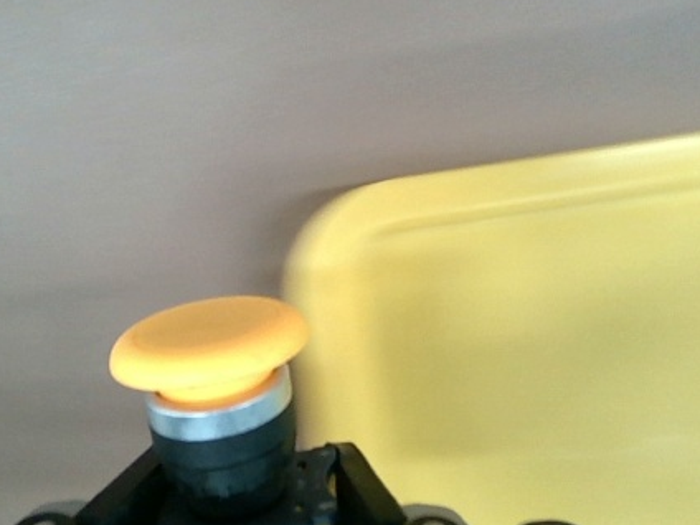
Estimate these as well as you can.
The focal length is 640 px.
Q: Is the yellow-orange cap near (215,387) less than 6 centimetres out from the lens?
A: no
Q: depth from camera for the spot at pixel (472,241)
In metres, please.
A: 0.241 metres
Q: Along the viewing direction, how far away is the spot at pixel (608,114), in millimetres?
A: 237 millimetres
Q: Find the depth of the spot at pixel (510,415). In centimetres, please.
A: 26.0 centimetres
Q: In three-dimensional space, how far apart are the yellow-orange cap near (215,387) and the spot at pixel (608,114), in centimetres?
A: 18.5 centimetres
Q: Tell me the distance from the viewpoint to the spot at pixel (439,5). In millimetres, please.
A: 223 millimetres
